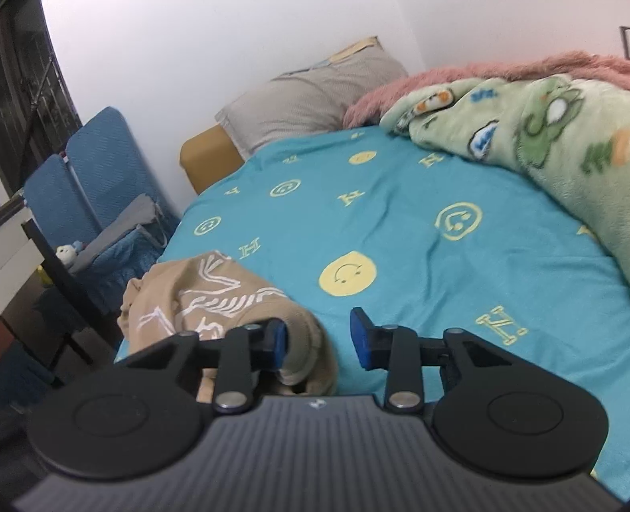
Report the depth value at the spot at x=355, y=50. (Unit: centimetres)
89.9

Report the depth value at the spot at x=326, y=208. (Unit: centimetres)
50.4

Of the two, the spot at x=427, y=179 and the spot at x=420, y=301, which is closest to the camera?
spot at x=420, y=301

